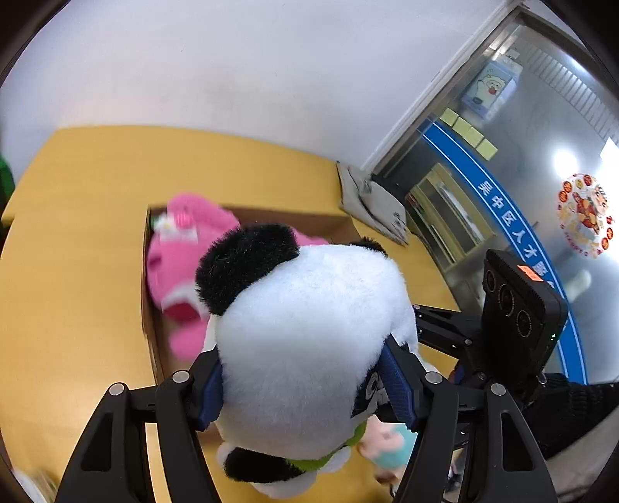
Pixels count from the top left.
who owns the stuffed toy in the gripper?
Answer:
can't tell who owns it from a photo.
Figure out whether the grey cloth seen at 371,201 or the pink plush seen at 182,267 is nearer the camera.
Answer:
pink plush
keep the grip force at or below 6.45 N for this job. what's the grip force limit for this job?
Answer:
6.45 N
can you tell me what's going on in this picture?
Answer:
a black gripper is holding a panda plush over a yellow table, with a pink plush in an open box behind it and a folded grey cloth near the window.
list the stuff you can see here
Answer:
panda plush, pink plush, open box, grey cloth, yellow table, black gripper, window
How far apart, point to point, are the grey cloth seen at 371,201 and the pink plush seen at 182,267? In cm, please. Just the number.
Answer:
71
